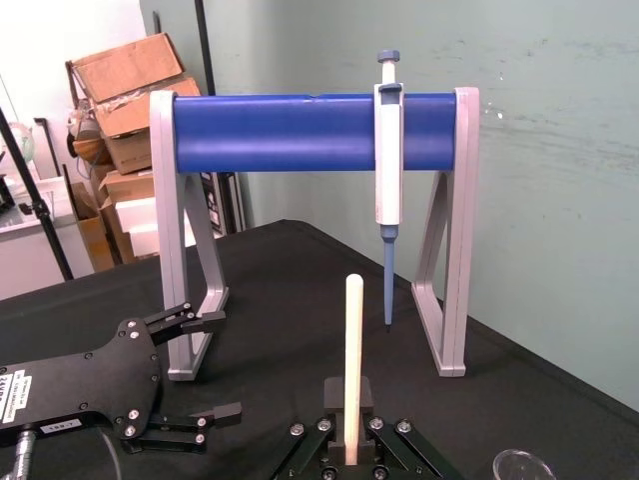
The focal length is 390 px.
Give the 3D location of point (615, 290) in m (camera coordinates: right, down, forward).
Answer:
(0.451, 0.068, 0.600)

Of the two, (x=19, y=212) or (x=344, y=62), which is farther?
(x=19, y=212)

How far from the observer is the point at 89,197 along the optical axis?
2.13 metres

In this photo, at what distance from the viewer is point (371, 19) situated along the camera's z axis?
83.9 centimetres

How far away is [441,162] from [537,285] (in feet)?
1.52

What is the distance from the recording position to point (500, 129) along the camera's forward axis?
676mm

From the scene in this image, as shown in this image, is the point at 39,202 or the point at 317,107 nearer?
the point at 317,107

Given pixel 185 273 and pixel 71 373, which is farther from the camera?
pixel 185 273

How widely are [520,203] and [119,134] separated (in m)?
1.41

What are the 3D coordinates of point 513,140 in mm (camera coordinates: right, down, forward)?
(323, -180, 663)

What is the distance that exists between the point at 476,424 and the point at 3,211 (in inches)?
48.87

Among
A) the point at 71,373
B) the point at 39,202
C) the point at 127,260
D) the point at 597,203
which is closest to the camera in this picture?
the point at 71,373

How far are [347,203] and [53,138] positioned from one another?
1913 millimetres

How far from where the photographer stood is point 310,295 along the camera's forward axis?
0.55m

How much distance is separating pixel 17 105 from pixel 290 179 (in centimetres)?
166.9

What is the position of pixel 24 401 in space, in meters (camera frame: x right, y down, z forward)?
(-0.183, 0.095, 0.238)

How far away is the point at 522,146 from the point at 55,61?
233.5 cm

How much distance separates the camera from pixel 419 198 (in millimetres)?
872

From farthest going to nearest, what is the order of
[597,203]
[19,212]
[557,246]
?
[19,212] → [557,246] → [597,203]

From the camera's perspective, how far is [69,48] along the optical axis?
203.1 centimetres

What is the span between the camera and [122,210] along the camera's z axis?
4.886 feet

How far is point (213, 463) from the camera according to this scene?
1.083 feet

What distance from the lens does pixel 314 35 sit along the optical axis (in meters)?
1.01
